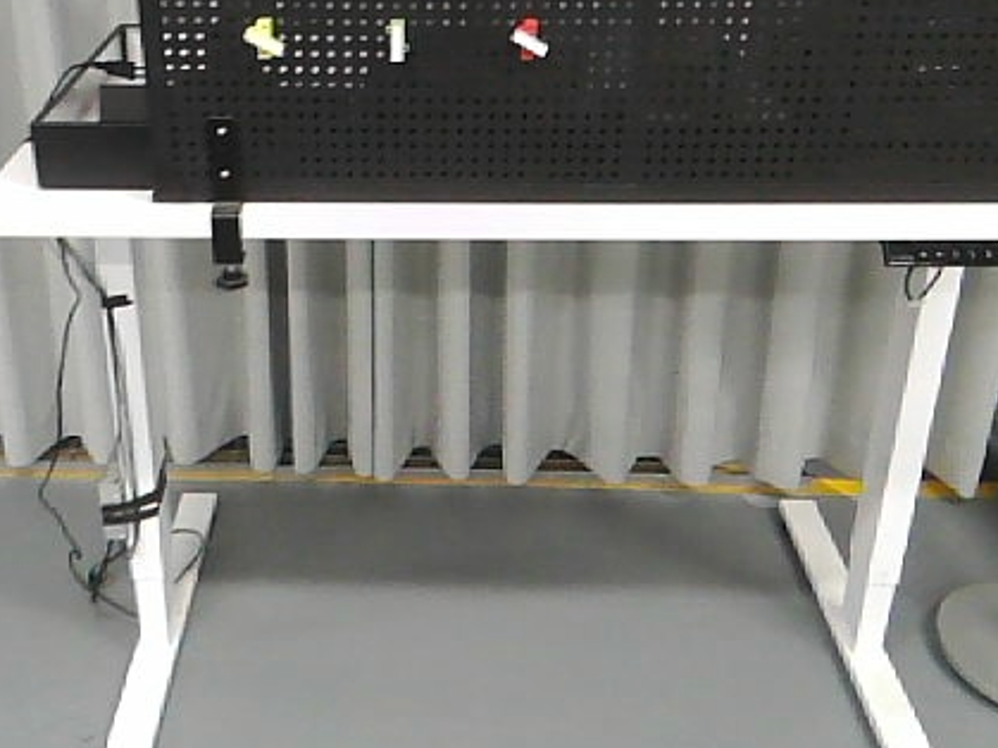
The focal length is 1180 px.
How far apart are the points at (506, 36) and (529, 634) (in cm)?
107.5
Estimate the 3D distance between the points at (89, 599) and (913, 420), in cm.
126.3
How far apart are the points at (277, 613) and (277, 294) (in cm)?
54.1
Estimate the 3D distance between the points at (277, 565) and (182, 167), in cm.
96.8
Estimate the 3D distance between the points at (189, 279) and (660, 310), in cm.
82.6
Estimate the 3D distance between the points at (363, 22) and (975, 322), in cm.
136.8
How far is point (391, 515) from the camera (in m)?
2.101
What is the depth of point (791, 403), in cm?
208.2
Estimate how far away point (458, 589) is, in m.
1.930
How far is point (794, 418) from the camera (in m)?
2.096
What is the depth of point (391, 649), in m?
1.807
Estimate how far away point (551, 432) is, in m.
2.150
